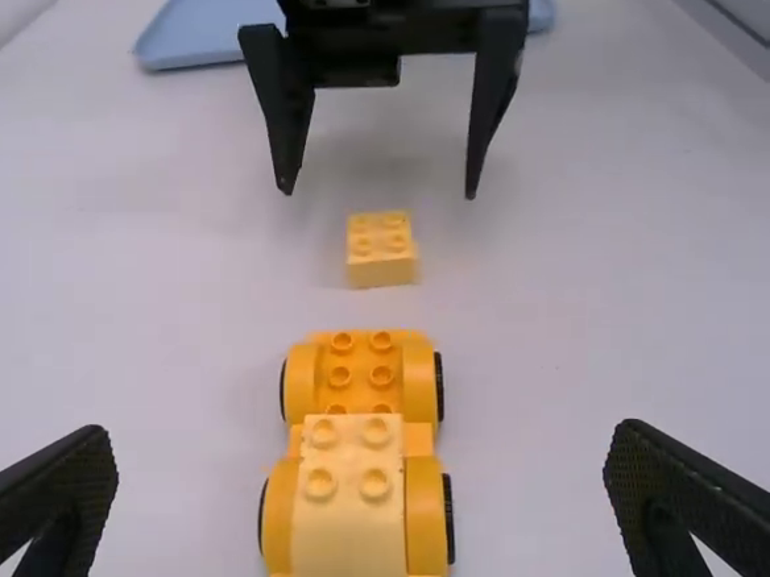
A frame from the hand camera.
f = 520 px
<question>Relative to the gripper, how far over to the left or right is the loose brick at (380, 250)?</question>
<answer>Right: 1.0cm.</answer>
<question>Move the end effector until it points at the pale yellow brick at (348, 498) — how far in each direction, sideways and vertical?</question>
<answer>Left: 0.4cm and down: 5.4cm.</answer>
<question>Determine if the end effector, advanced 40cm along its pointing direction, would still be short of the loose brick at (380, 250).</question>
<answer>No.</answer>
<question>Estimate how much forward motion is left before the fingertips come level with the pale yellow brick at (348, 498).</question>
<answer>Around 3.4cm.</answer>
